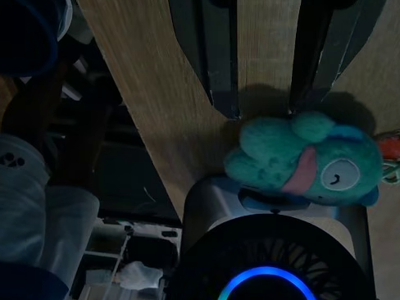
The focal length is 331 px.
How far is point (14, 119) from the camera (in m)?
0.858
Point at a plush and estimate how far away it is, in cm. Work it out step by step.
Location: (309, 161)
Opposite edges: (239, 140), (382, 171)
Apparent size = √((382 - 239)² + (171 - 140)²) = 146 px
True size ≈ 9.2 cm
Depth = focal length · true size / apparent size = 331 · 9.2 / 146 = 20.9 cm
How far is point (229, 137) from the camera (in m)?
0.240
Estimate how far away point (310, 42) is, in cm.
8.2
